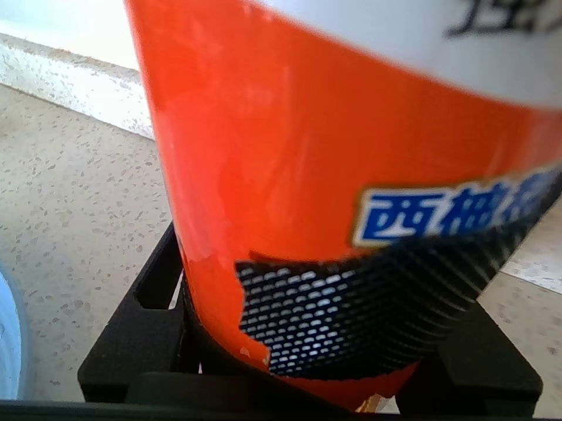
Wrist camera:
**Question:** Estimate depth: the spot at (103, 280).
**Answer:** Around 18.4 centimetres.

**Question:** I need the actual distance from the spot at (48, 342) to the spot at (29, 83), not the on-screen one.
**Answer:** Around 22.6 centimetres.

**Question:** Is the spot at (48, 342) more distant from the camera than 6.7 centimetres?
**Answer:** Yep.

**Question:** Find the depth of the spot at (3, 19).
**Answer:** Around 27.1 centimetres.

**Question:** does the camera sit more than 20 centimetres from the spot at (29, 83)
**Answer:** Yep.

